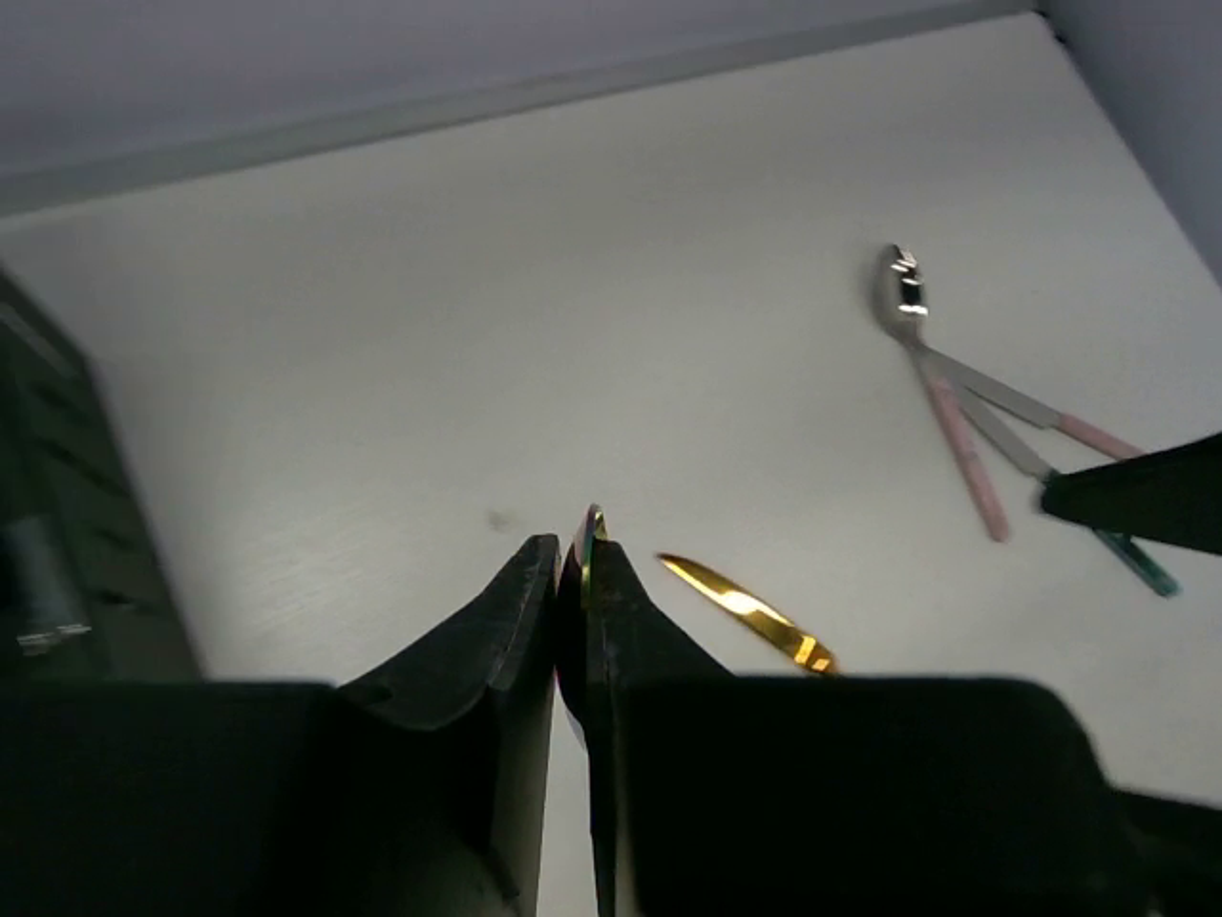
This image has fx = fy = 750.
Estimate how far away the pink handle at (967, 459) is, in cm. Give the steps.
Actual size ≈ 12.9 cm
Edges: (927, 362), (1002, 542)
Size in the image = sqrt((1002 - 927)^2 + (542 - 362)^2) = 195 px
Distance = focal length * actual size / size in the image = 750 * 12.9 / 195 = 49.6 cm
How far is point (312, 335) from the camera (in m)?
0.416
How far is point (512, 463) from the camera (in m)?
0.422
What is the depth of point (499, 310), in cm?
44.8
